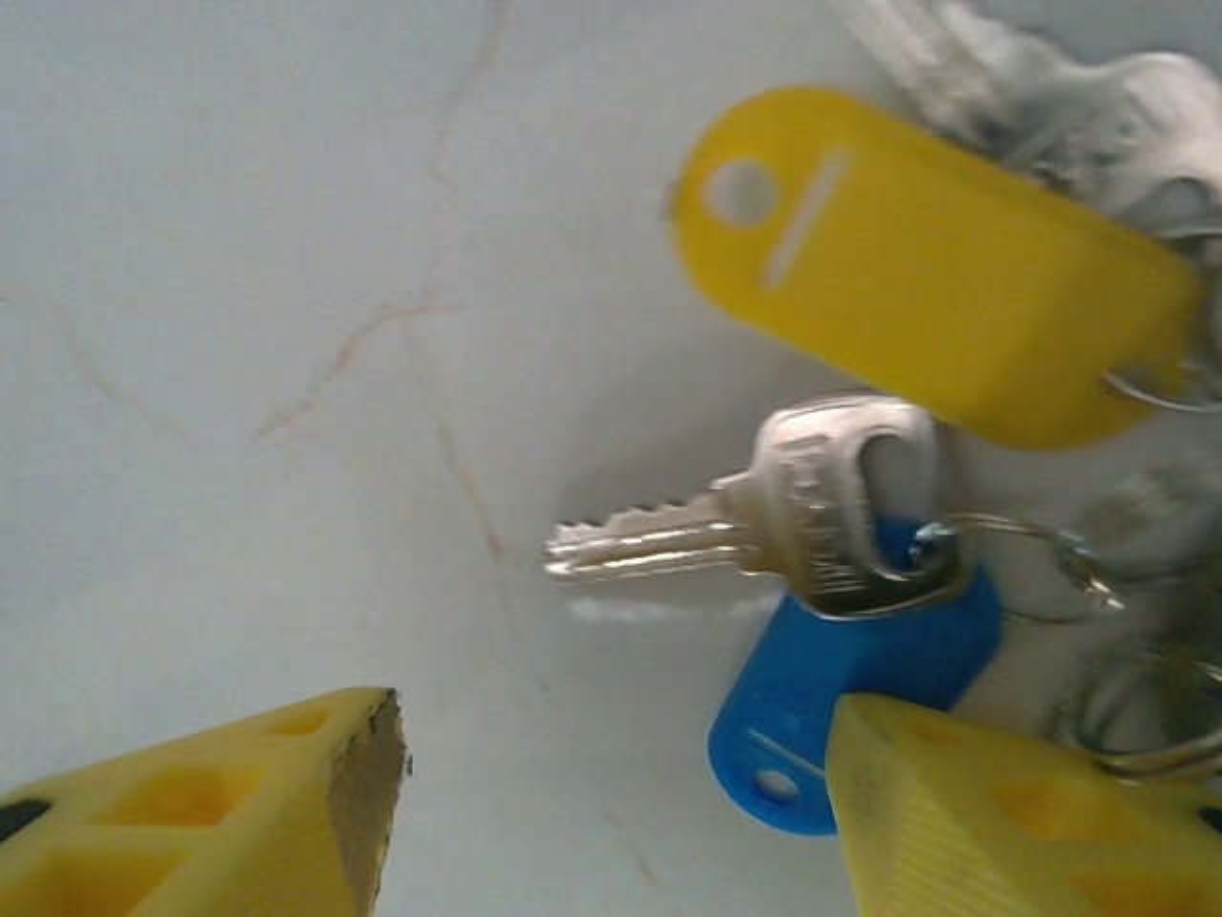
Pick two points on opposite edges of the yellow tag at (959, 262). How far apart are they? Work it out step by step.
Real span ≈ 2.1 cm
Endpoints: (910, 399), (994, 165)
Span in the image = √((994 - 910)² + (399 - 165)²) = 249 px
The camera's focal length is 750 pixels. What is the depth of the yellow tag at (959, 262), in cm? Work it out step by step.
Distance from the camera = focal length × real span / span in the image = 750 × 2.1 / 249 = 6.3 cm
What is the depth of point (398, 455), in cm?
10.8
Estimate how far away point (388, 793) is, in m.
0.091
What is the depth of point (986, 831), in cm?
6.1
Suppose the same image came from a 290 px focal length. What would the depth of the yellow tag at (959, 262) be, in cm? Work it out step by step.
Distance from the camera = focal length × real span / span in the image = 290 × 2.1 / 249 = 2.4 cm
